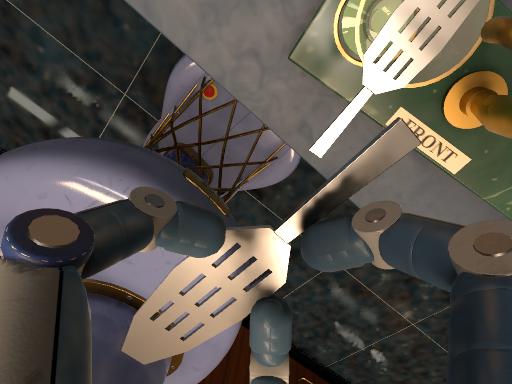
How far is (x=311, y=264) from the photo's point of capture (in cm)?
10.7

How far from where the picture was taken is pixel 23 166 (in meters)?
0.24

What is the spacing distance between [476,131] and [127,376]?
0.42m

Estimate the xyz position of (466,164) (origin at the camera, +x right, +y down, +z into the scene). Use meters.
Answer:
(0.251, -0.033, 0.362)

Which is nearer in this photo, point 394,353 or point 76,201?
point 76,201

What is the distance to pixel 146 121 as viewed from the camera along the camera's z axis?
1245mm

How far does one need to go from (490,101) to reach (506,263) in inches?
11.25

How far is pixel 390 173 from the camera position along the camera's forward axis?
1.315 ft

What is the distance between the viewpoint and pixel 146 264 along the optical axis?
0.850 feet

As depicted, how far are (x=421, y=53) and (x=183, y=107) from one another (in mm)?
740

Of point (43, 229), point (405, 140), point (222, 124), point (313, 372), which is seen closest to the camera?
point (43, 229)

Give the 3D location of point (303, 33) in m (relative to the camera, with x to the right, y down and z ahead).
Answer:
(0.050, -0.166, 0.317)

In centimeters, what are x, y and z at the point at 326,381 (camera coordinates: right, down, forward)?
(41.7, 112.1, 179.5)

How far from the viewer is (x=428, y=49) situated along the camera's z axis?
0.20 metres

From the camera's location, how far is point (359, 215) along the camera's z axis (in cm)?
10.2

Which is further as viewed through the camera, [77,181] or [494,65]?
[494,65]

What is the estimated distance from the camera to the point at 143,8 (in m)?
0.34

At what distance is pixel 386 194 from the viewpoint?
0.42 meters

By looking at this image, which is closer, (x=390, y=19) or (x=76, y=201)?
(x=390, y=19)

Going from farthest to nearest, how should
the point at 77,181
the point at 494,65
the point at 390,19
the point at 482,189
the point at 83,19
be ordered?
the point at 83,19 → the point at 482,189 → the point at 494,65 → the point at 77,181 → the point at 390,19

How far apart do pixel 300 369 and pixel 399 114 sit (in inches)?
69.29

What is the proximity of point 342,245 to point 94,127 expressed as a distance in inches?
55.77

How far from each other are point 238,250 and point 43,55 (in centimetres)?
142.8
